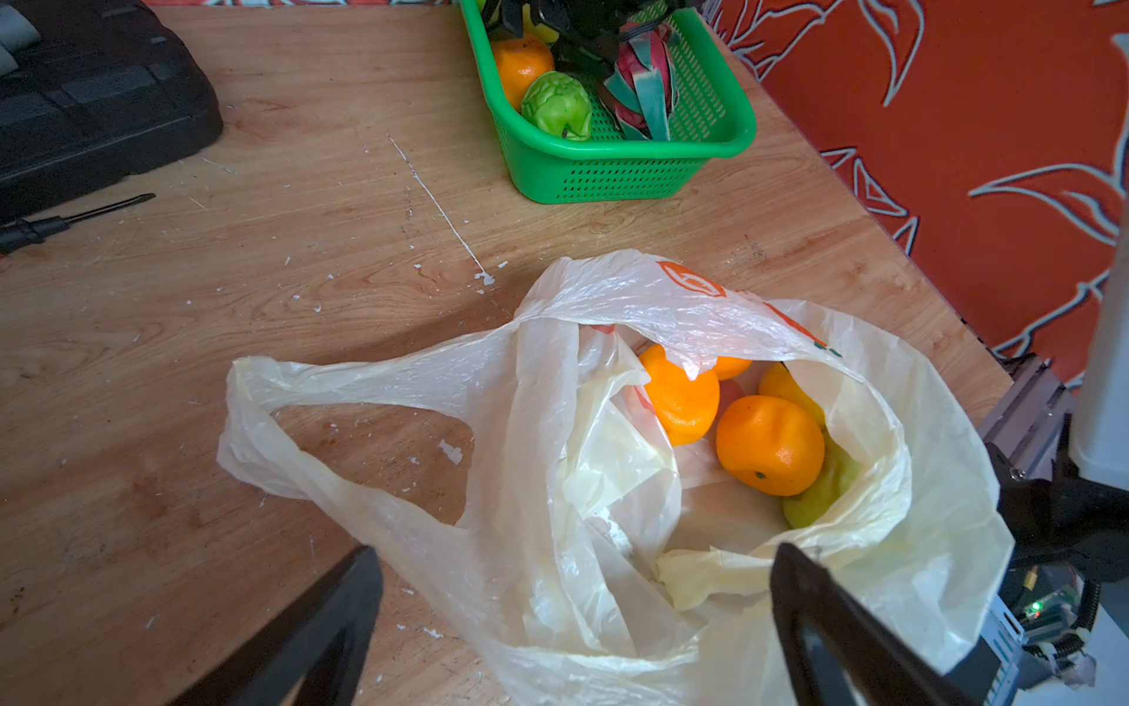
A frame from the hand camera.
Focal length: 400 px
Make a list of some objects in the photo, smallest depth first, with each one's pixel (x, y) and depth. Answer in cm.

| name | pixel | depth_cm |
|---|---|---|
| orange fruit | [771, 445] | 28.6 |
| orange fruit | [686, 409] | 28.7 |
| green fruit | [839, 471] | 28.9 |
| green plastic basket | [713, 116] | 41.9 |

